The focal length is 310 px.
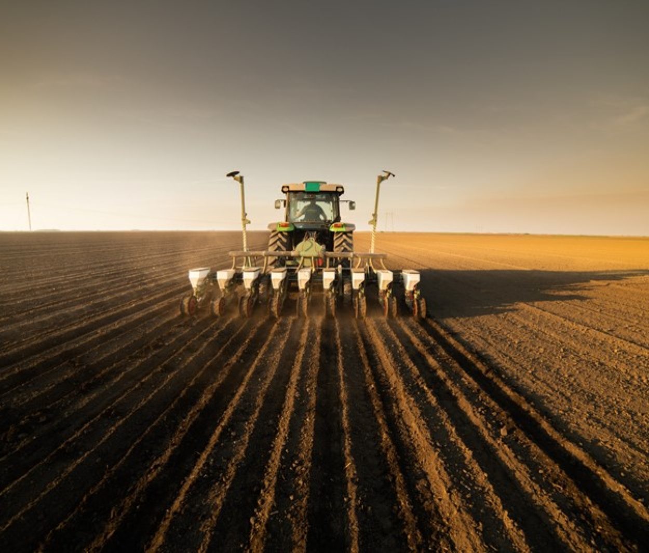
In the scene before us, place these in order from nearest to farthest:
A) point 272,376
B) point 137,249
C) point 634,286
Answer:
point 272,376 → point 634,286 → point 137,249

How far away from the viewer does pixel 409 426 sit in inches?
105

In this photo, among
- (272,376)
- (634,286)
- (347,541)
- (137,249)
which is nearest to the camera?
(347,541)

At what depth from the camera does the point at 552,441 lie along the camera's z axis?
2510 mm

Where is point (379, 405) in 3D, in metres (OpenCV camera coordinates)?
(0.53, 1.23, 2.97)

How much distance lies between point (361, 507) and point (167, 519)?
113cm

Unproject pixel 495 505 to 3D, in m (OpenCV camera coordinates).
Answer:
(1.05, 1.40, 1.91)

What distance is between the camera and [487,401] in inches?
121

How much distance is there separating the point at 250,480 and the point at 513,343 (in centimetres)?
424

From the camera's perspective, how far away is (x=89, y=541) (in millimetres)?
1671

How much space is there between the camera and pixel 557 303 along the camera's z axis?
708 centimetres

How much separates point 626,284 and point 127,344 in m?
13.2

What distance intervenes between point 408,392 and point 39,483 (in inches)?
118

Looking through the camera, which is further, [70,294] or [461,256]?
[461,256]

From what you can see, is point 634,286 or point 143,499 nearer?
point 143,499

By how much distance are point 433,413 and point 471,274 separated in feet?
32.3

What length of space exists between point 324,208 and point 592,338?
19.5 feet

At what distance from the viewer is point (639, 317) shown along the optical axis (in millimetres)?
6043

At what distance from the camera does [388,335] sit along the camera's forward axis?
494 centimetres

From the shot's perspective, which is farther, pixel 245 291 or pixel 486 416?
pixel 245 291

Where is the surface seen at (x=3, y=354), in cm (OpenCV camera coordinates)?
(-424, 103, 411)

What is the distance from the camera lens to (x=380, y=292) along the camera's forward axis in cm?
609

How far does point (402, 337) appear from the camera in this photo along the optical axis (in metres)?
4.83
